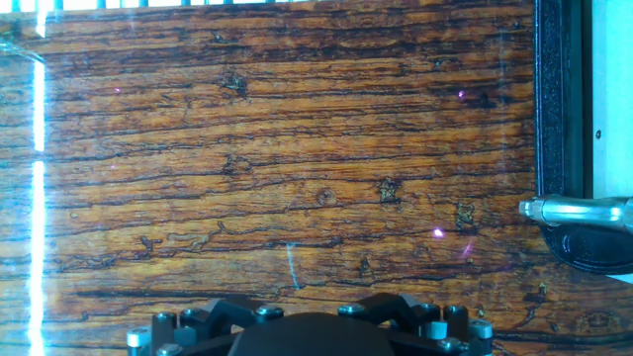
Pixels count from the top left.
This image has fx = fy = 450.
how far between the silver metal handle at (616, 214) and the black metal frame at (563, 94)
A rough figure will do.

About 14 cm

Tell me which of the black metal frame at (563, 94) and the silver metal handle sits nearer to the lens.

The silver metal handle

